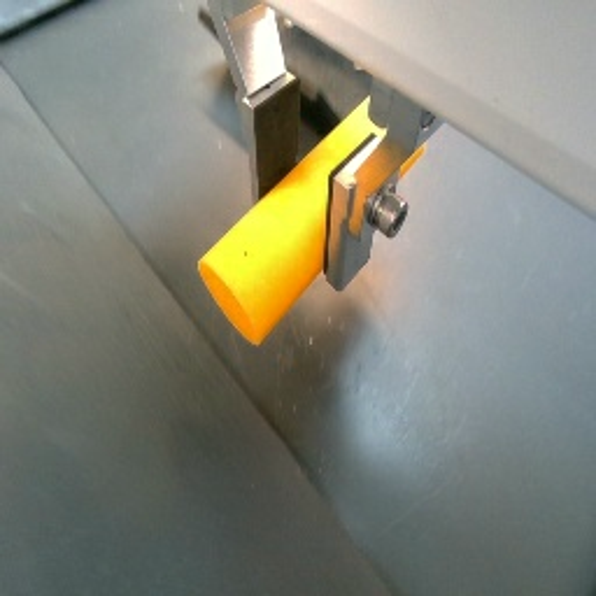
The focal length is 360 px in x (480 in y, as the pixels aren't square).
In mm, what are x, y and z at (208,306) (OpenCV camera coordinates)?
(-45, 3, 196)

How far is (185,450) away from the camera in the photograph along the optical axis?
0.396ft

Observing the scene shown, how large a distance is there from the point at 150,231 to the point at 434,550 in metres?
0.194

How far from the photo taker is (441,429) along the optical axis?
0.162m

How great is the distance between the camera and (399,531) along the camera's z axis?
0.144 metres

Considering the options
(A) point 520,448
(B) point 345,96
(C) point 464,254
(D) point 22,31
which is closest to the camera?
(A) point 520,448

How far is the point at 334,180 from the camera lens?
116 mm

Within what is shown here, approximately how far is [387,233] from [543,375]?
4.31 inches

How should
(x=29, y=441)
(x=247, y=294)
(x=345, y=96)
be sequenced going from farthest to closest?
(x=345, y=96) > (x=247, y=294) > (x=29, y=441)

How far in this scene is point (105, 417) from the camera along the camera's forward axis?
0.114 meters

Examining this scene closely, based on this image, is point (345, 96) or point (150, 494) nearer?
point (150, 494)

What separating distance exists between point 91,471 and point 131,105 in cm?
24.4

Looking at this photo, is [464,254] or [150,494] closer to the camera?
[150,494]

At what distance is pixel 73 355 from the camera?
125 millimetres

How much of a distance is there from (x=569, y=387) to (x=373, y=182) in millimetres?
128

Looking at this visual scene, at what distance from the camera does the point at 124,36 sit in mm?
329

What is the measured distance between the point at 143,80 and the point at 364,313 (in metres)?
0.237

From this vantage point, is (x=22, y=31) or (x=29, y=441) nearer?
(x=29, y=441)

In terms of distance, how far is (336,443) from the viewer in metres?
0.161

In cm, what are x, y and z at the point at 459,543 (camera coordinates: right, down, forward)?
(6.6, 7.3, 14.1)

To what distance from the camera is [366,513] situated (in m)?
0.148

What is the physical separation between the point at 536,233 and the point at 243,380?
178 mm

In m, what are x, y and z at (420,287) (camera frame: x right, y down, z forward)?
(0.070, -0.004, 0.196)
